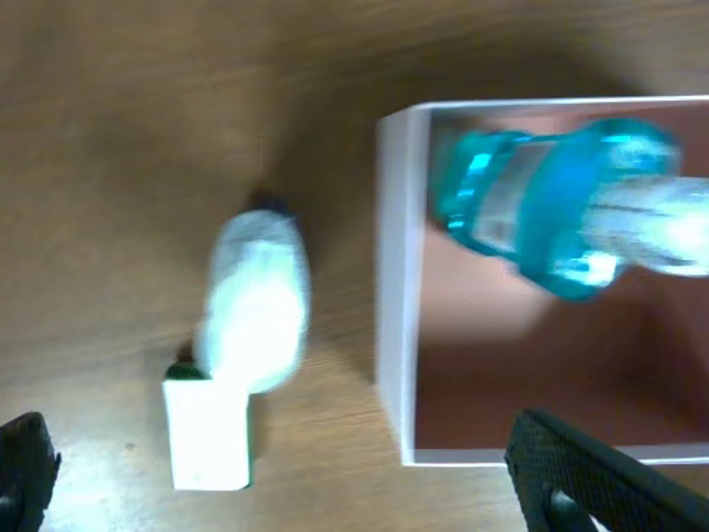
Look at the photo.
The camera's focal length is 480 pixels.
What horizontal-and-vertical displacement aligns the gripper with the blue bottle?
11.1 cm right and 1.3 cm up, then it's aligned.
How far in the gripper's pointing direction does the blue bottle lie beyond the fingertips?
Looks like 10.7 cm.
